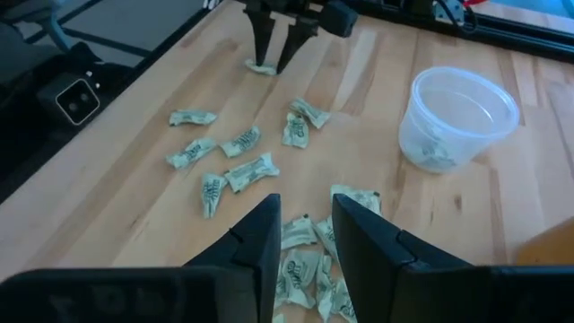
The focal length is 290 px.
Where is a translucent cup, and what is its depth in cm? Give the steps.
Location: (463, 115)
Edges: (445, 171), (473, 74)
Span in the image = √((473 - 445)² + (171 - 74)²) = 101 px
Physical span ≈ 11.4 cm
Distance from the camera = focal length × physical span / span in the image = 290 × 11.4 / 101 = 32.7 cm
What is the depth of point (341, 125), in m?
0.383
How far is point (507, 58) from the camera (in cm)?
50.1
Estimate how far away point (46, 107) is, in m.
0.318
